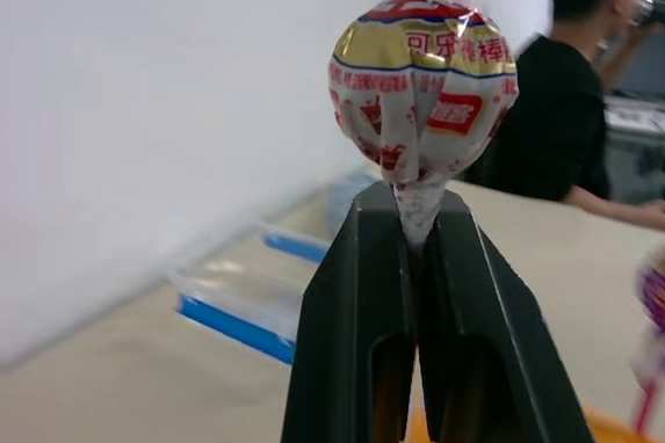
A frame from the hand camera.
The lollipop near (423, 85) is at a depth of 7 centimetres.
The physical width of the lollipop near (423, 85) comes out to 3 centimetres.
